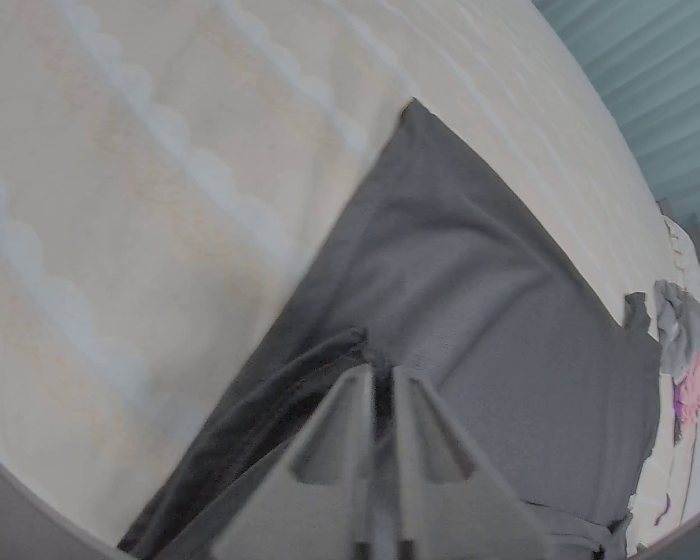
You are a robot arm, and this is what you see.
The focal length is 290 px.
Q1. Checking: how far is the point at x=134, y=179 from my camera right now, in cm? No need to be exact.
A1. Approx. 10 centimetres

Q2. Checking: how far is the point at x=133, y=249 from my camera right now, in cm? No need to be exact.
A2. Approx. 10 centimetres

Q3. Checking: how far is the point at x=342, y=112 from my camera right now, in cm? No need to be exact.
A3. Approx. 15 centimetres

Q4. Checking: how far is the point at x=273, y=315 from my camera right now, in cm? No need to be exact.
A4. Approx. 12 centimetres

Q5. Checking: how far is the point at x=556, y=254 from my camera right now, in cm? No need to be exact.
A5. Approx. 22 centimetres

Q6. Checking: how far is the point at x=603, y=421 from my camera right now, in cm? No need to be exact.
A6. Approx. 23 centimetres

